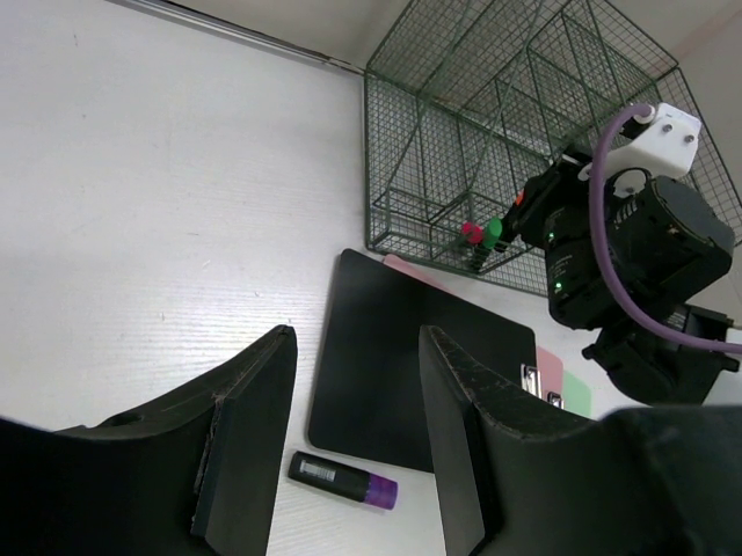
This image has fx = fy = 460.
The breadth of the purple highlighter is about 2.5 cm.
